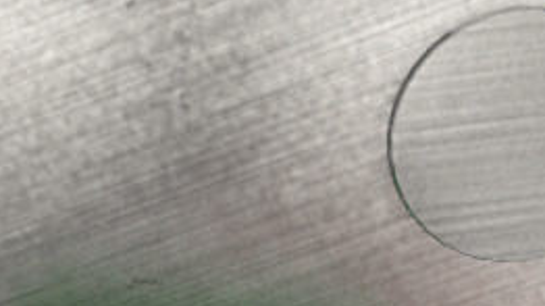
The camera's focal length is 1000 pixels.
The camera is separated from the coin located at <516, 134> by 0.096 metres.
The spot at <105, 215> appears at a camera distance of 0.096 metres.
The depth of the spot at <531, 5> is 0.096 metres.
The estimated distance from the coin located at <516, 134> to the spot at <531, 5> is 0.012 metres.
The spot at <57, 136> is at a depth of 0.094 metres.
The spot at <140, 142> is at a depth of 0.095 metres.
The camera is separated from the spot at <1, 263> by 0.096 metres.
